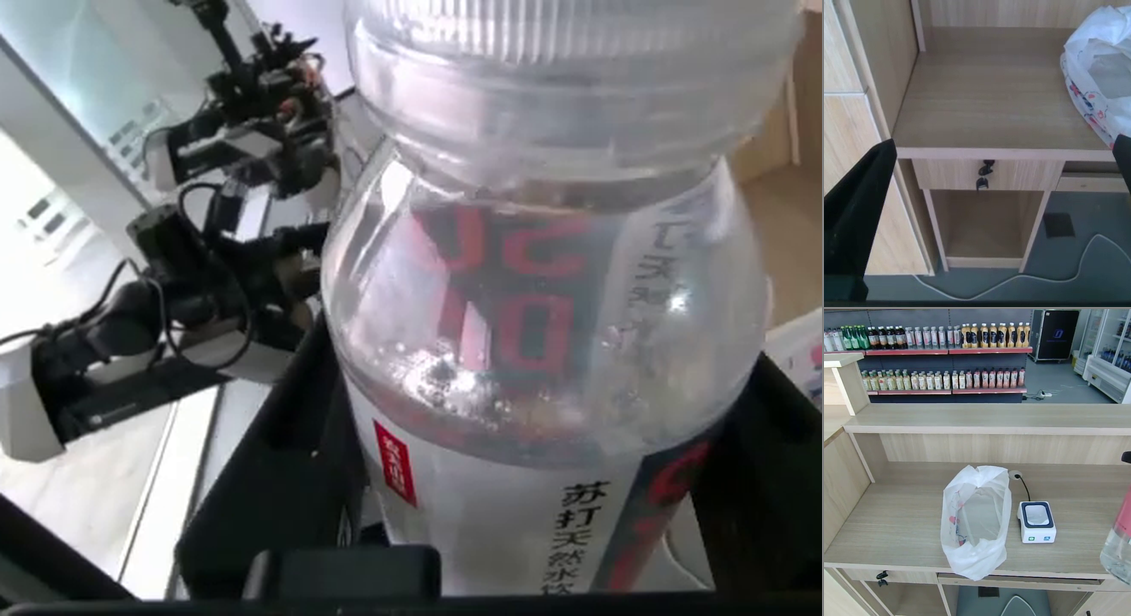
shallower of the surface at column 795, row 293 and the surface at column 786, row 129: the surface at column 795, row 293
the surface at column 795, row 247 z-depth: 672 mm
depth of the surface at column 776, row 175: 753 mm
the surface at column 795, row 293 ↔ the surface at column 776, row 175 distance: 231 mm
